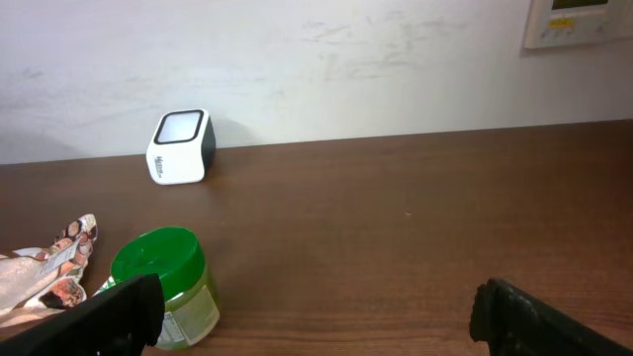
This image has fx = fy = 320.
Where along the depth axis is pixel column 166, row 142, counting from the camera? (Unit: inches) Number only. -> 20.4
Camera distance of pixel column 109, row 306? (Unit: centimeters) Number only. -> 7.4
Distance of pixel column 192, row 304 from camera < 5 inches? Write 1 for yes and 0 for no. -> 0
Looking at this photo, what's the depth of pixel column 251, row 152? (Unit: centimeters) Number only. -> 61.4
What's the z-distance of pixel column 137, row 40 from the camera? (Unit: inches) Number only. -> 21.8
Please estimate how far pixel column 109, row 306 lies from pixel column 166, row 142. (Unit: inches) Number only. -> 19.3
